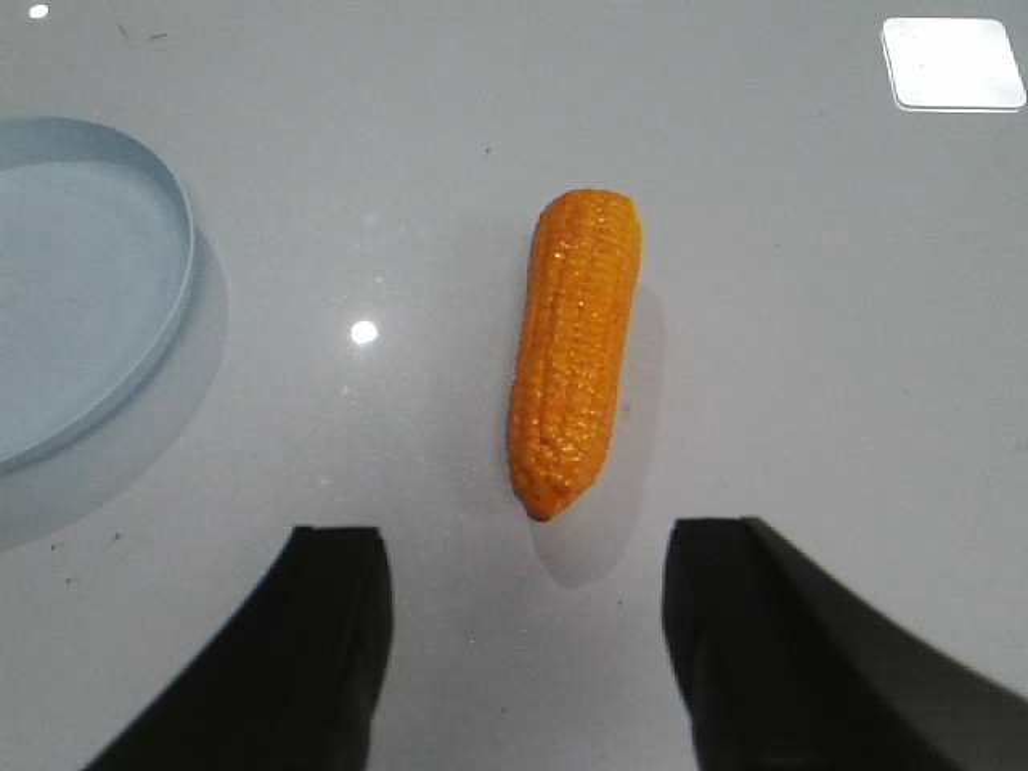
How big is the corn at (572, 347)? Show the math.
Real size ≈ 12.9 cm
Edge pixels: (548, 519), (595, 190)
Size in the image = √((595 − 548)² + (519 − 190)²) = 332 px
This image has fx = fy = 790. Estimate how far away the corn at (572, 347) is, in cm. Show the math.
Distance = focal length × real size / size in the image = 790 × 12.9 / 332 = 30.7 cm
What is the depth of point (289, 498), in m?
0.303
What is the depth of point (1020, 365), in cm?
31.5
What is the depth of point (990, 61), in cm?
39.4
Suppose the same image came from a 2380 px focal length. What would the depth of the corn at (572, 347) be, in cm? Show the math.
Distance = focal length × real size / size in the image = 2380 × 12.9 / 332 = 92.5 cm
